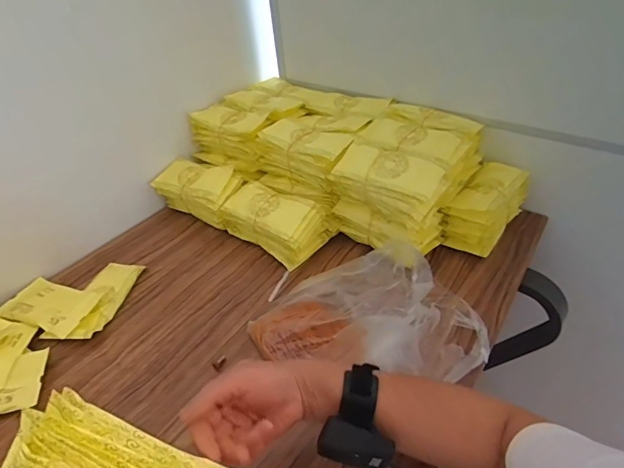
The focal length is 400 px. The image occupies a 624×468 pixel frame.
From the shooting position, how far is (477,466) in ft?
1.25

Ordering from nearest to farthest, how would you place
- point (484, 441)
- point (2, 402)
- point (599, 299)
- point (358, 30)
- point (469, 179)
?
point (484, 441), point (2, 402), point (469, 179), point (358, 30), point (599, 299)

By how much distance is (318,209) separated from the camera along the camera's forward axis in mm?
693

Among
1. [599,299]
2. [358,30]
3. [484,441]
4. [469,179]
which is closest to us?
[484,441]

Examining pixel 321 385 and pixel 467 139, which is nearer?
pixel 321 385

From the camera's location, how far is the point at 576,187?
89.3 centimetres

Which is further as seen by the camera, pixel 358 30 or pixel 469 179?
pixel 358 30

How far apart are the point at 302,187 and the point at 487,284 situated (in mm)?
367

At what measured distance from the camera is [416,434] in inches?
15.27

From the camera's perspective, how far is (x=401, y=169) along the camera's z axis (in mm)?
612

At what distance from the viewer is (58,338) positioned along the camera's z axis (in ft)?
1.98

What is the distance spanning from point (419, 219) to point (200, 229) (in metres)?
0.45

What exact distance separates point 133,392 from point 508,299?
56.2cm

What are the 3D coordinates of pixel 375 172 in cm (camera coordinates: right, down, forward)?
(10.1, -9.7, 62.5)

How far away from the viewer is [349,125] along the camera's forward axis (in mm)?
763

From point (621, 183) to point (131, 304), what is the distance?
0.96m

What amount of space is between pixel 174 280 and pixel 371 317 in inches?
14.12

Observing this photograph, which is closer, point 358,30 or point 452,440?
point 452,440

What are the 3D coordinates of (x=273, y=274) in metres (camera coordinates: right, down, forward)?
(-0.066, 0.070, 0.684)

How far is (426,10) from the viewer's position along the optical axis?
70.8 cm

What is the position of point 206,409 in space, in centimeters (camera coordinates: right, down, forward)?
(-9.5, 15.8, 36.1)

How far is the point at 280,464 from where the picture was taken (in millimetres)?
471

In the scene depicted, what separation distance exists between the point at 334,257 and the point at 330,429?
37.3cm
